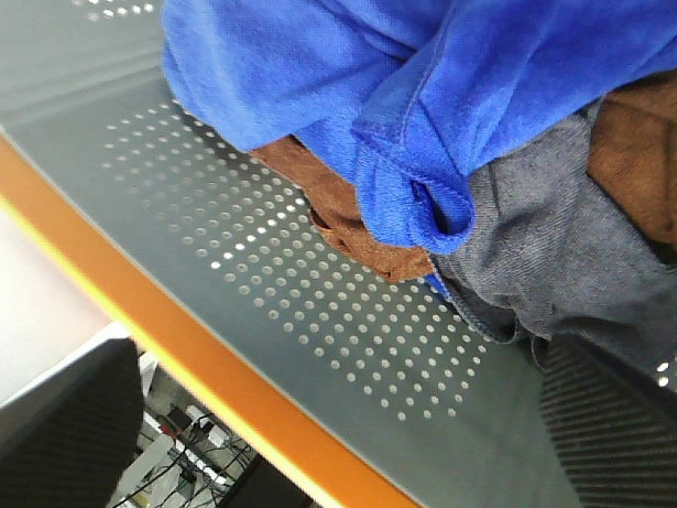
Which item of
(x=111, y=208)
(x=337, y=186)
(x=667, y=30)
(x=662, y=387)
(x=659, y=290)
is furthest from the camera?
(x=337, y=186)

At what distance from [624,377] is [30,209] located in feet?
0.872

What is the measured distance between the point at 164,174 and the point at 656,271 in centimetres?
26.0

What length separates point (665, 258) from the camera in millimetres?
247

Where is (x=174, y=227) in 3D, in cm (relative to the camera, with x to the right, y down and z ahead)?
(-8.9, -1.4, 29.6)

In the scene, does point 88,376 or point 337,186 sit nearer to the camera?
point 88,376

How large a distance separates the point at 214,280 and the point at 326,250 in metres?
0.078

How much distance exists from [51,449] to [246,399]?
0.164 m

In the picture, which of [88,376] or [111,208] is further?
[111,208]

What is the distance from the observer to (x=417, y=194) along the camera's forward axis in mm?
273

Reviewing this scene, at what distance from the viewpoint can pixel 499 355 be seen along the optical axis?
12.88 inches

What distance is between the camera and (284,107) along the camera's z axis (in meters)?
0.263

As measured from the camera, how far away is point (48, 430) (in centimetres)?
8.6

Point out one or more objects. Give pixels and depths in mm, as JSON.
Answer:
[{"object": "grey cloth", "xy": [541, 258], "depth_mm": 268}, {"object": "grey basket", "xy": [320, 322], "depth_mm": 294}, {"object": "brown cloth", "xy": [344, 213], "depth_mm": 333}, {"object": "towel", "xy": [432, 68], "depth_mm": 217}]

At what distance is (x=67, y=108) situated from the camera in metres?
0.308

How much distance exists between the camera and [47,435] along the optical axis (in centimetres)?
8.6

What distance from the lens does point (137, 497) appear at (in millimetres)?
3024

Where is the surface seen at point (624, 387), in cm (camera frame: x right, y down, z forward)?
(4.9, 2.3, 9.4)
